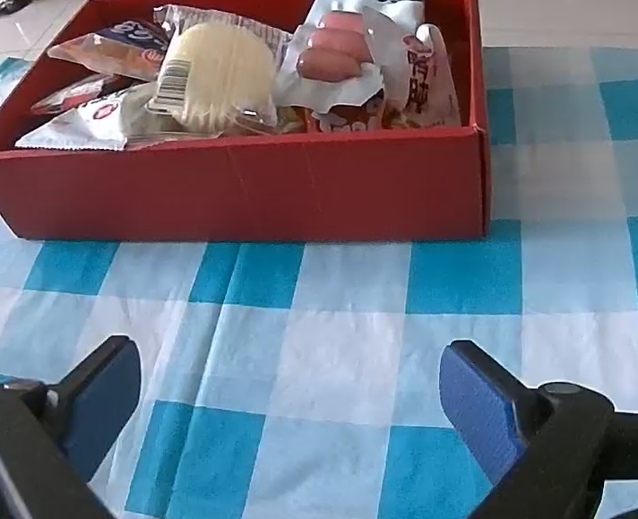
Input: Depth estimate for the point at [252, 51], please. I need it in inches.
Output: 12.8 in
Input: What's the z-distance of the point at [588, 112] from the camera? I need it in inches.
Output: 14.4 in
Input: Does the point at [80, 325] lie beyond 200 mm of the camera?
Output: Yep
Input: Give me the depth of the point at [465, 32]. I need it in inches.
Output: 16.8 in
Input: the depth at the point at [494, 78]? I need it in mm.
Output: 405 mm
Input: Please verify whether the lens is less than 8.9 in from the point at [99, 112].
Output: Nope
